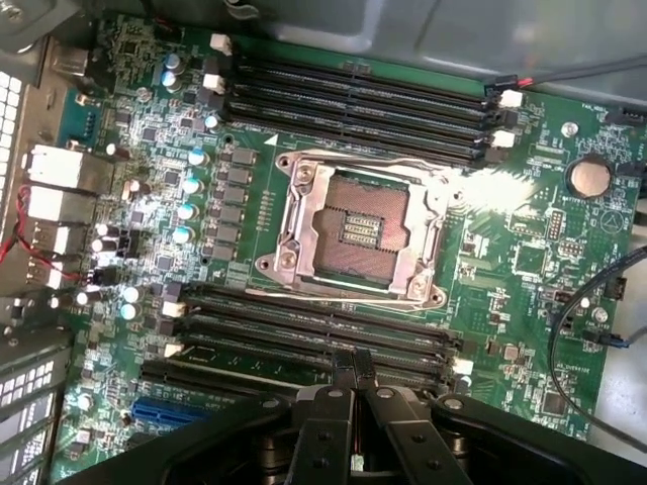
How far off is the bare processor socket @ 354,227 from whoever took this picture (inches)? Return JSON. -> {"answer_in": 8}
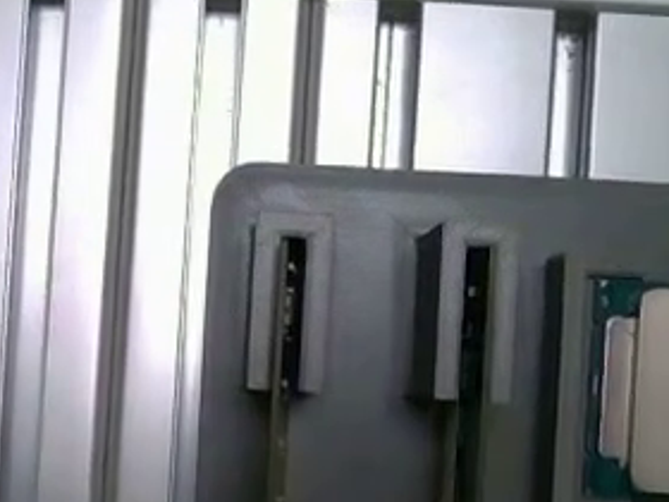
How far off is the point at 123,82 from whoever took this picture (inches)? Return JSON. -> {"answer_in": 9}
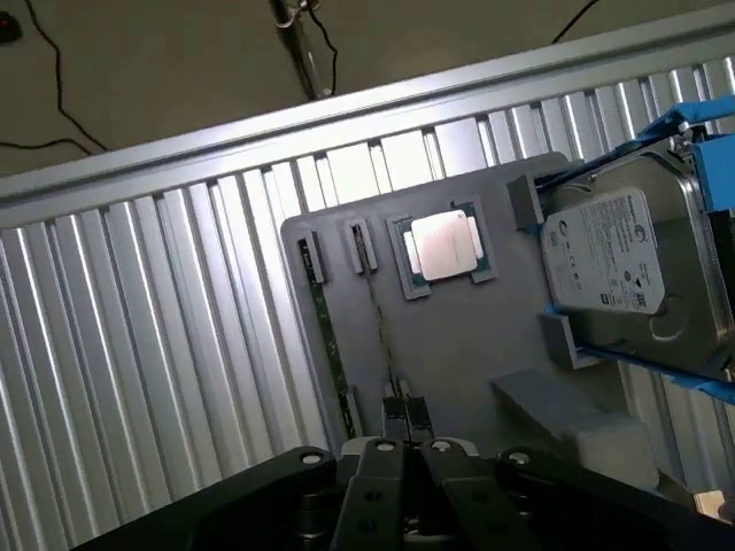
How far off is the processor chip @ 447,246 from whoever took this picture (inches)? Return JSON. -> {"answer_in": 12}
